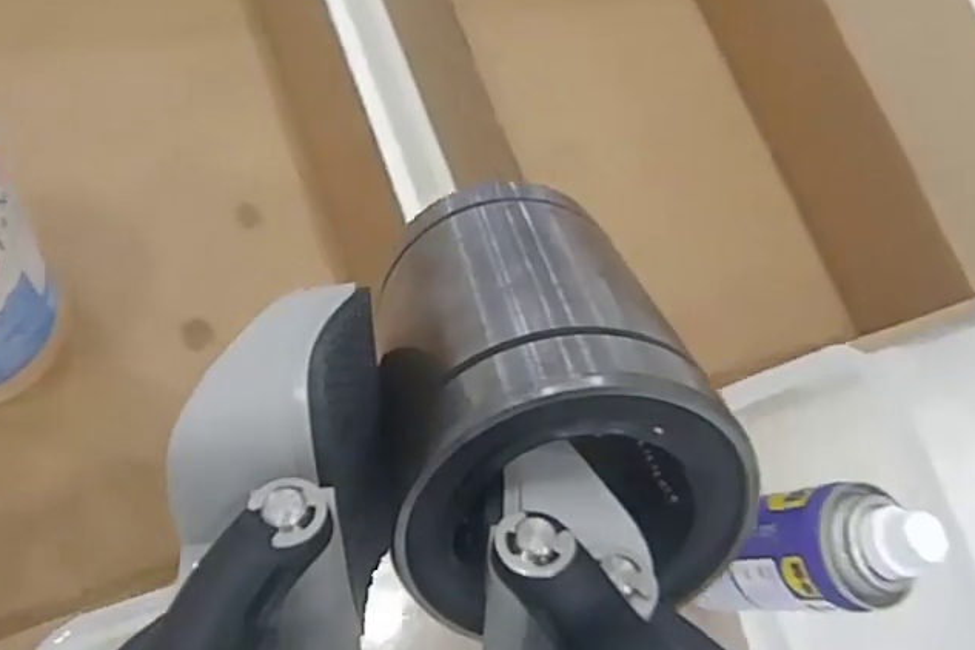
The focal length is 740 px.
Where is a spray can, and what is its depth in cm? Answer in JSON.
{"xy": [827, 553], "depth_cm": 24.0}
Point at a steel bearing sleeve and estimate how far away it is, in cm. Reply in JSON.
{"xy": [542, 338], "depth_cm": 11.2}
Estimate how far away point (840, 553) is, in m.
0.238
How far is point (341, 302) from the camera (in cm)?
12.4
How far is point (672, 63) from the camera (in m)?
0.420
